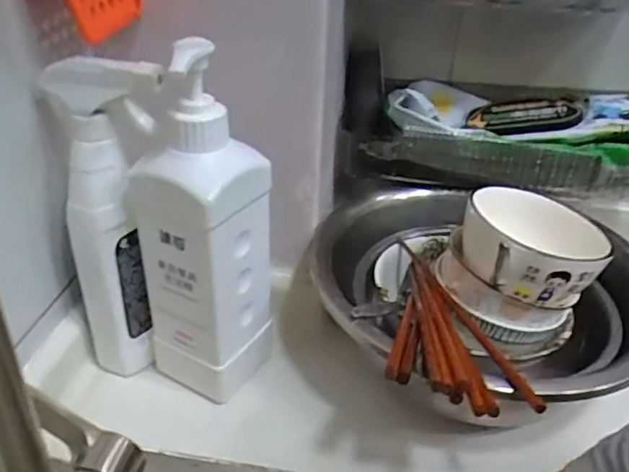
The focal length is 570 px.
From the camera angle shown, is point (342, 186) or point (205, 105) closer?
point (205, 105)

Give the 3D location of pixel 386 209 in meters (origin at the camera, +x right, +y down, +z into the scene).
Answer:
(0.073, -0.027, 0.583)

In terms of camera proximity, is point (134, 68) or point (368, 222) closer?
point (134, 68)

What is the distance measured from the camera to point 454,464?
441 mm

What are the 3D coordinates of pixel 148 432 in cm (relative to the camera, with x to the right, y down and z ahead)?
(-13.8, 16.4, 47.5)

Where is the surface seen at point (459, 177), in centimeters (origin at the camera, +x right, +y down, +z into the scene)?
(14.9, -5.9, 58.4)

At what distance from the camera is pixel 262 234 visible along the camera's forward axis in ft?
1.470

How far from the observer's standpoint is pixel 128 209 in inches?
16.51

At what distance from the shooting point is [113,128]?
40.1 centimetres

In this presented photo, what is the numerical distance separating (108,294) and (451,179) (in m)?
0.348

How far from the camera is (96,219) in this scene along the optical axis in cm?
41.9

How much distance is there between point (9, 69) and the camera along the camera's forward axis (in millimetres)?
379

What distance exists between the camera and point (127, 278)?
1.484 ft

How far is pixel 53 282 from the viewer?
1.527 feet

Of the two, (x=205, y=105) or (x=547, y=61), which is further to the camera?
(x=547, y=61)

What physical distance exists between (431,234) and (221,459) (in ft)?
0.973

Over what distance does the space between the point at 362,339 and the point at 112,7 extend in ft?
0.980

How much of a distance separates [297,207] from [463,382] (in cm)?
24.2

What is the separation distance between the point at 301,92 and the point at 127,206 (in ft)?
0.593

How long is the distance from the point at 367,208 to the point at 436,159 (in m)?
0.084

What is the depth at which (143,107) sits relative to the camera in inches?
15.23

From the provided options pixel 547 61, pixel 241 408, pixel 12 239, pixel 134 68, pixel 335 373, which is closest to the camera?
pixel 134 68

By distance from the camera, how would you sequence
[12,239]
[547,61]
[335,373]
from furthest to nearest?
[547,61], [335,373], [12,239]
